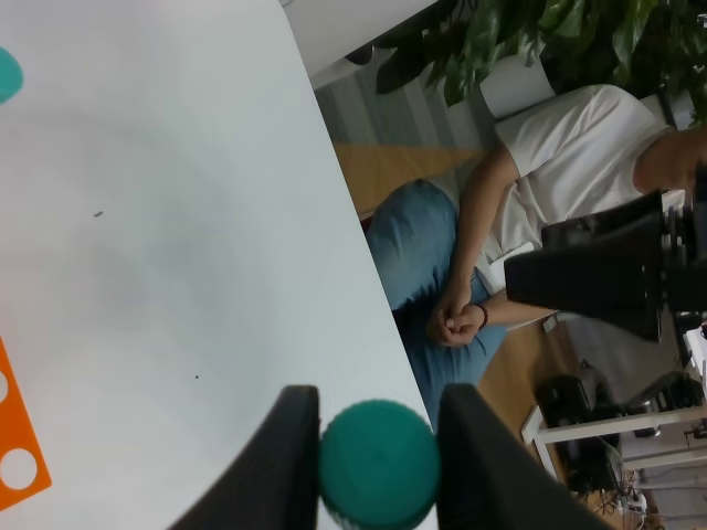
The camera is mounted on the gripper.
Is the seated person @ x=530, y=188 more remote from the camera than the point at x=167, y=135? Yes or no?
Yes.
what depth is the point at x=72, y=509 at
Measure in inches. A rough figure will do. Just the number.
13
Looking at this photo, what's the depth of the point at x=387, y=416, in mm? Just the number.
114
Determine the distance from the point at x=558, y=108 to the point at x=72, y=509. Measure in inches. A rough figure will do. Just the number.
41
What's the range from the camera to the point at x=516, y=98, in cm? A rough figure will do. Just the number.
251
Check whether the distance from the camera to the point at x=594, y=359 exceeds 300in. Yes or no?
No.
